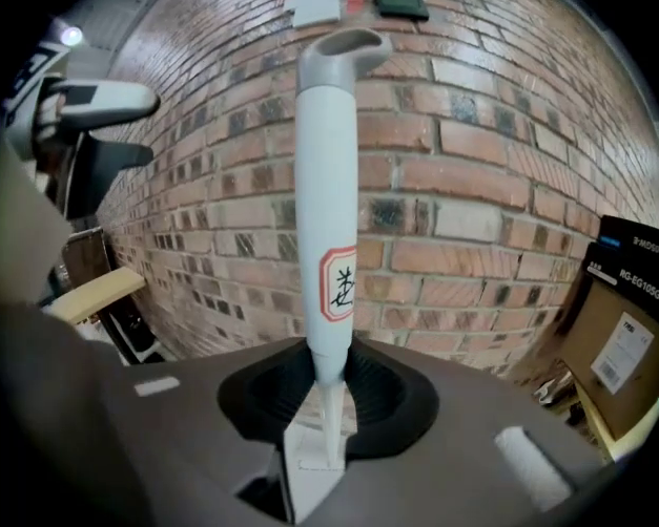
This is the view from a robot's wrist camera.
(1) please estimate depth for the pale grey plastic broom handle located at (329, 203)
Report lengths in inches. Reply in plain English.
Solution: Roughly 2.2 in.
(2) From this vantage point, how far off is the surface at (419, 301) in inches? Reply in plain English.
Solution: Its depth is about 9.6 in.
(3) Where along the depth axis is the surface at (226, 157), counting from the camera in inches? Reply in plain English.
Solution: Somewhere near 9.2 in.
(4) Which one is closer to the lens, the surface at (457, 294) or the surface at (458, 169), in this image? Reply in plain English.
Solution: The closer one is the surface at (458, 169).
(5) Given the surface at (196, 218) and the surface at (447, 331), return the one farther from the camera. Reply in plain English.
Solution: It's the surface at (196, 218).
